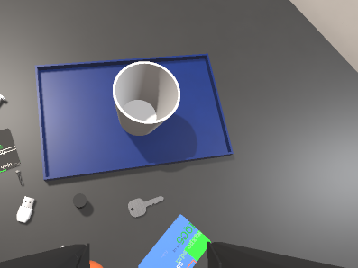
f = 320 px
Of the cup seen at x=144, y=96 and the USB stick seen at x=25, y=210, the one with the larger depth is the cup.
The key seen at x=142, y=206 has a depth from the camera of 40.6 cm.
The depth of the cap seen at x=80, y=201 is 37.3 cm.
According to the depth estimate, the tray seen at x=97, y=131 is 42.3 cm from the camera.
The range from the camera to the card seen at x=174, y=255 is 40.0 cm.
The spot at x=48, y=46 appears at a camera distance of 44.7 cm.
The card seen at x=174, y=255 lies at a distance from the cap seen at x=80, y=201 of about 13.8 cm.
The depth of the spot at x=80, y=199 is 37.4 cm.
